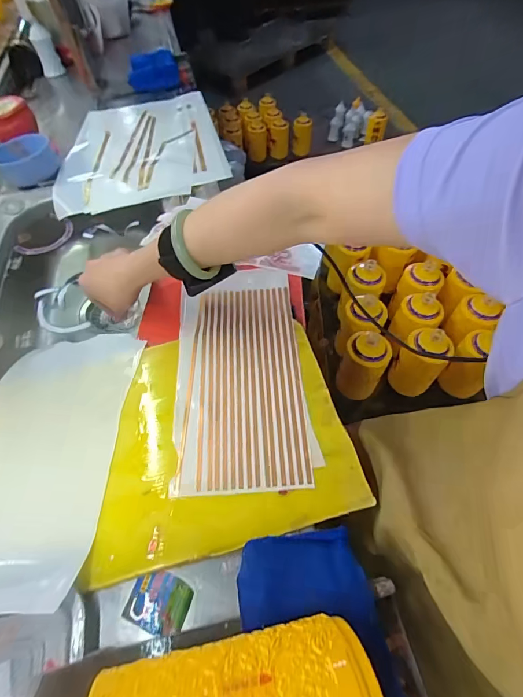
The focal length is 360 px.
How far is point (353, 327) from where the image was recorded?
0.78m

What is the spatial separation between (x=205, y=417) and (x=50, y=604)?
20.3cm

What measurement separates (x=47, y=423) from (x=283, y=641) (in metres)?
0.32

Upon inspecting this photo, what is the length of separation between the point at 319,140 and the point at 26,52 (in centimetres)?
137.7

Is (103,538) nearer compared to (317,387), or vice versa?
(103,538)

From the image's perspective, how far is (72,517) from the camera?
1.111 feet

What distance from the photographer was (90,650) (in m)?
0.29

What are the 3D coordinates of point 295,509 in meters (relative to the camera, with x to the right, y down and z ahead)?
(0.031, 0.153, 0.335)

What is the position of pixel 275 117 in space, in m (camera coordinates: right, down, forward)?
(0.065, -1.170, 1.811)

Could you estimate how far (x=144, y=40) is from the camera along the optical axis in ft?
3.75

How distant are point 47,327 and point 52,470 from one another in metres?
0.24

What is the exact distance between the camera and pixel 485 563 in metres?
0.24

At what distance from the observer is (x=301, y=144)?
1.88 m

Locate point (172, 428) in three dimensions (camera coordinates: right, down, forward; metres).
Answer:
(-0.097, 0.088, 0.383)

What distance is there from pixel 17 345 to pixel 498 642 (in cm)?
60.4

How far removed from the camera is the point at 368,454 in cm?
38.9

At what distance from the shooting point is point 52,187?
68.6 centimetres

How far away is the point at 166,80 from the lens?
87.0cm

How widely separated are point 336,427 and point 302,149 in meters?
1.90

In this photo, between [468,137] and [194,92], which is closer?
[468,137]

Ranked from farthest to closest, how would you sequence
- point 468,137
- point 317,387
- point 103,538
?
point 317,387 > point 103,538 > point 468,137

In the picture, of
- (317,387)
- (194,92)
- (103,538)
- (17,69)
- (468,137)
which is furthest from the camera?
(17,69)

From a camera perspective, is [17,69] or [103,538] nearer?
[103,538]
